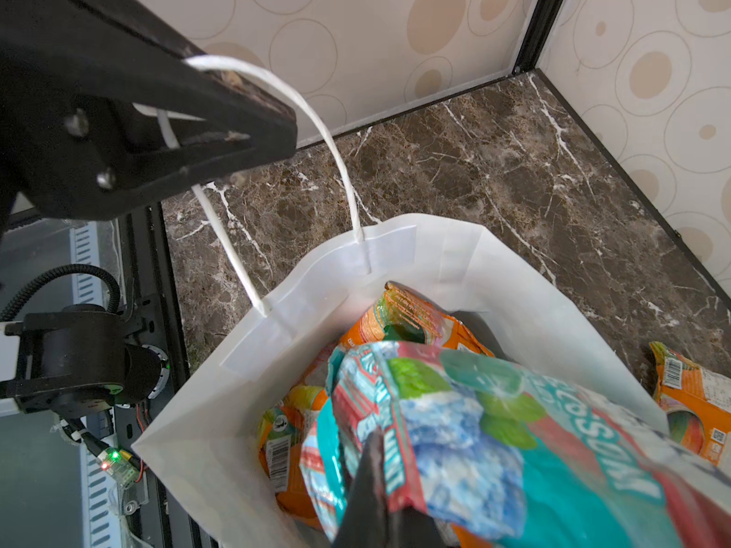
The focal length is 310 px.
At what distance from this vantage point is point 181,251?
48.2 centimetres

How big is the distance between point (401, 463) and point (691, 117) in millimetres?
600

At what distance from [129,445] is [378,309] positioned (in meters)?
0.359

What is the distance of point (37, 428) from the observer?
405 mm

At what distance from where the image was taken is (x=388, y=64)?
0.527 metres

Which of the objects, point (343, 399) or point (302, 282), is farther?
point (302, 282)

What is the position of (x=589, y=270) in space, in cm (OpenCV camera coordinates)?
(32.7, -0.5, 42.1)

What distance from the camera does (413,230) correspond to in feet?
0.590

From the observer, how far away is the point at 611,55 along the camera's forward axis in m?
0.460

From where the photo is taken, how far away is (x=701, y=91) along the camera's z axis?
0.372 m

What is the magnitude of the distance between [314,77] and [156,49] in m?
0.472

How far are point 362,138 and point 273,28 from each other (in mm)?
186

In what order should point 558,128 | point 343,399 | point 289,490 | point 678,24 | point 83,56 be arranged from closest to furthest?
point 83,56, point 343,399, point 289,490, point 678,24, point 558,128

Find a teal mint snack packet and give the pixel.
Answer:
(519,427)

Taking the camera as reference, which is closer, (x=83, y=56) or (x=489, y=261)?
(x=83, y=56)

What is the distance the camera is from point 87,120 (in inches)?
3.73

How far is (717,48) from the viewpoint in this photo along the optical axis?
1.130 feet

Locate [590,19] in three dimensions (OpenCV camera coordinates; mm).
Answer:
(371, -391, 471)
